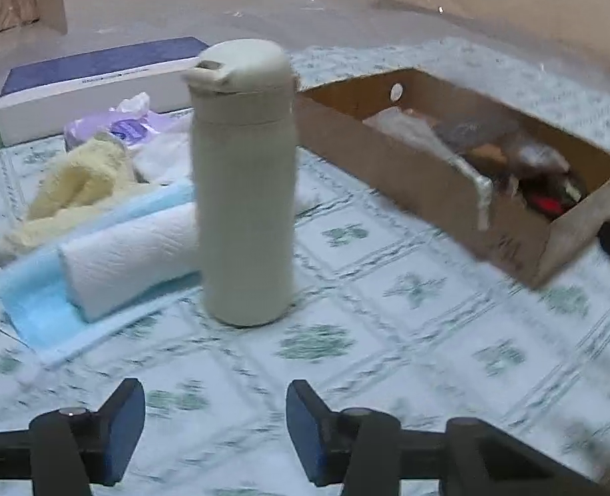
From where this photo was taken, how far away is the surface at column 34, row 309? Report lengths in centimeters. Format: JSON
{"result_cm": 31.6}

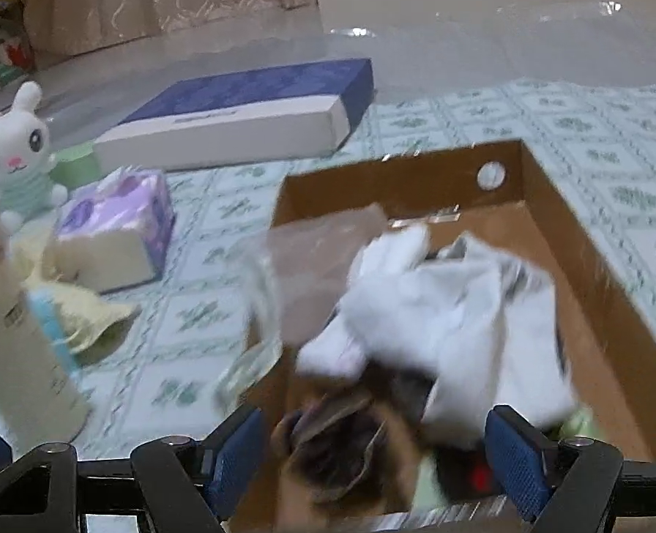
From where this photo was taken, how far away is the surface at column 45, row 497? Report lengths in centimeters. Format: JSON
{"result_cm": 7.9}

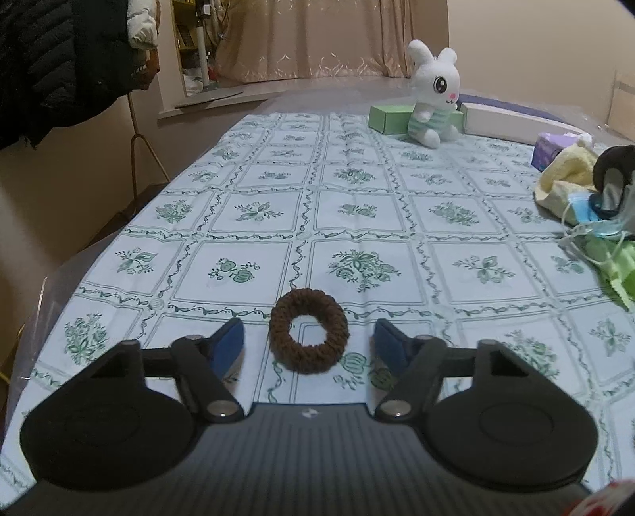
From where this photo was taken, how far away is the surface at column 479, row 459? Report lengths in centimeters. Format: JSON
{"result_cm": 3.8}

